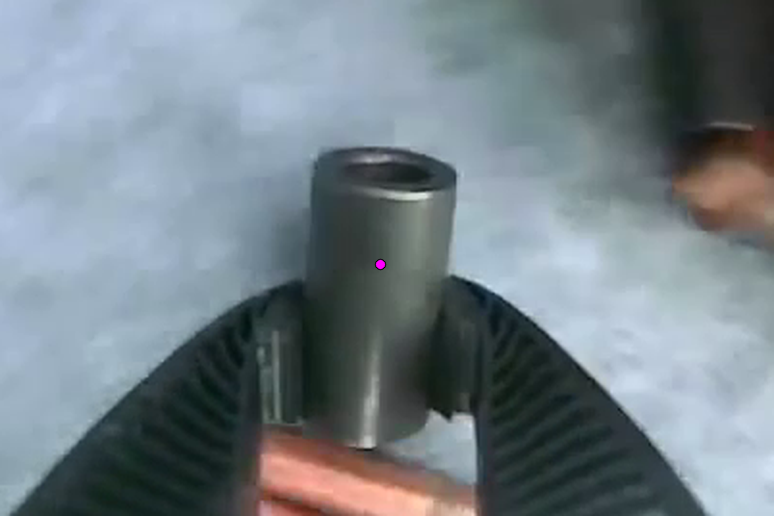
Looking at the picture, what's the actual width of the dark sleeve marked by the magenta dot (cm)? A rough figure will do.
Approx. 2 cm.
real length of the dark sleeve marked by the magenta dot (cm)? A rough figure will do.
Approx. 4 cm.
